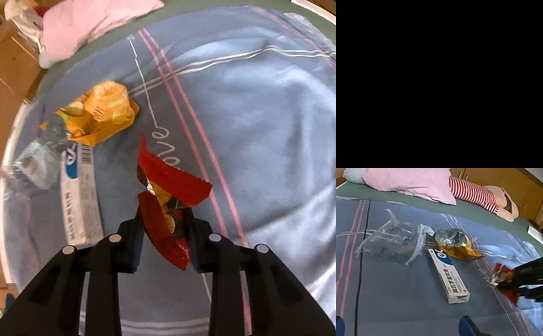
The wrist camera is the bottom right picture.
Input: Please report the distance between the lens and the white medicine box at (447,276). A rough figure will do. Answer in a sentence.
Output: The camera is separated from the white medicine box at (447,276) by 30 cm.
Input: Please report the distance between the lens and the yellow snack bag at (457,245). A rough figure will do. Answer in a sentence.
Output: The camera is separated from the yellow snack bag at (457,245) by 35 cm.
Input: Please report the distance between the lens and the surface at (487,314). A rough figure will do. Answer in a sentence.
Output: The camera is separated from the surface at (487,314) by 28 cm.
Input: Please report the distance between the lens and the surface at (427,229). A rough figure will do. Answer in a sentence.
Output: The camera is separated from the surface at (427,229) by 32 cm.
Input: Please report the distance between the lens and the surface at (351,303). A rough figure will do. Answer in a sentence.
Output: The camera is separated from the surface at (351,303) by 20 cm.
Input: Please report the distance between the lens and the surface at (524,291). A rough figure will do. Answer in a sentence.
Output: The camera is separated from the surface at (524,291) by 29 cm.
